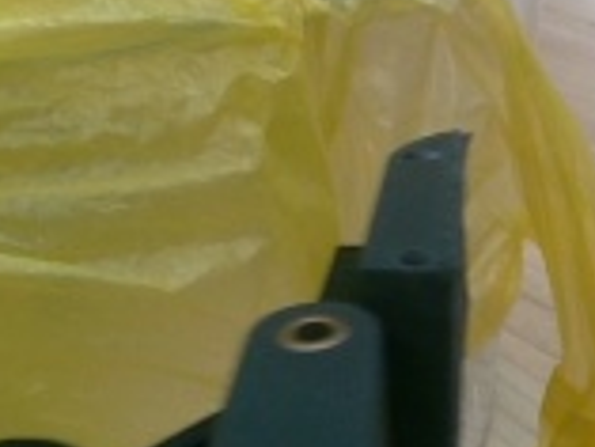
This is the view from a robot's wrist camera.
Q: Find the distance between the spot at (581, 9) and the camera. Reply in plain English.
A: Somewhere near 39.7 centimetres.
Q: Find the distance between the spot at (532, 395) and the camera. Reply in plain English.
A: Somewhere near 23.5 centimetres.
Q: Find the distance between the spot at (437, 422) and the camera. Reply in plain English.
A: Somewhere near 7.6 centimetres.
